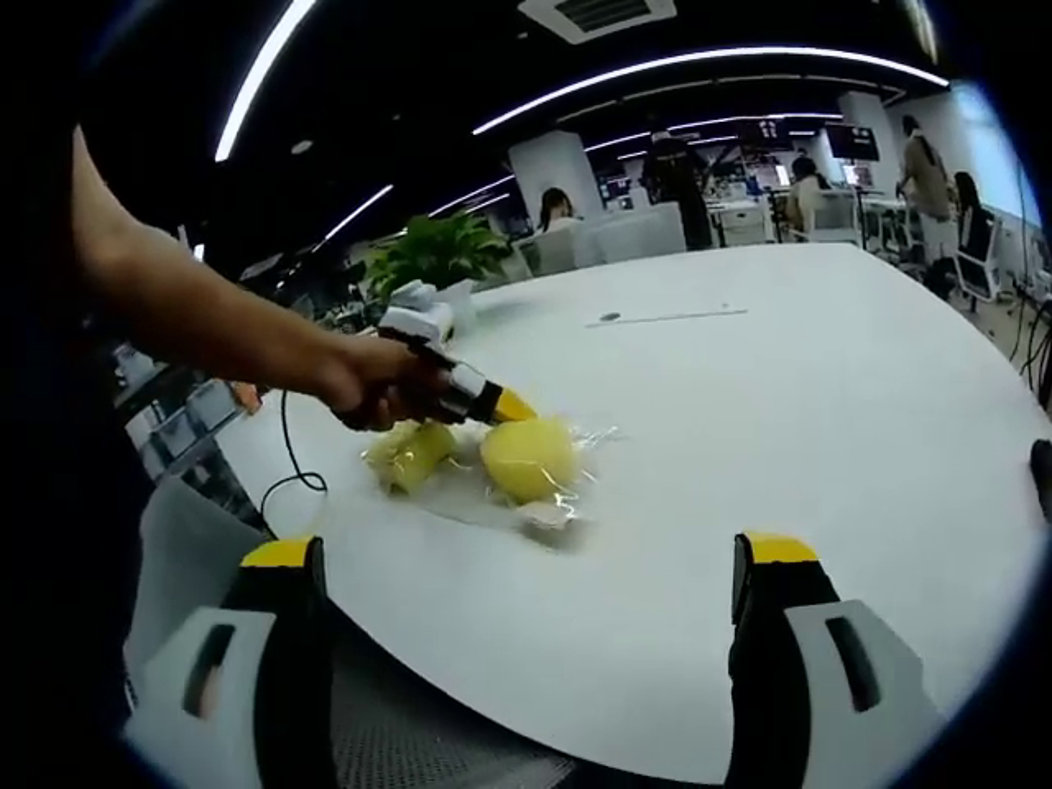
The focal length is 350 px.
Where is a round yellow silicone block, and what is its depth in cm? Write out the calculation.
Location: (528, 456)
Opposite edges: (487, 470), (573, 449)
Apparent size = √((573 − 487)² + (470 − 449)²) = 89 px
Actual size ≈ 7.4 cm
Distance from the camera = focal length × actual size / apparent size = 350 × 7.4 / 89 = 29.1 cm
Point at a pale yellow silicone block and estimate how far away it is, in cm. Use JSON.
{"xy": [406, 456], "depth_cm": 34.5}
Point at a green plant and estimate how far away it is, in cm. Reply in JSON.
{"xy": [447, 250], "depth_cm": 79.0}
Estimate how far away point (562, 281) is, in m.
1.069
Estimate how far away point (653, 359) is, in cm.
42.9
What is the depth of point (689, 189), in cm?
211.0
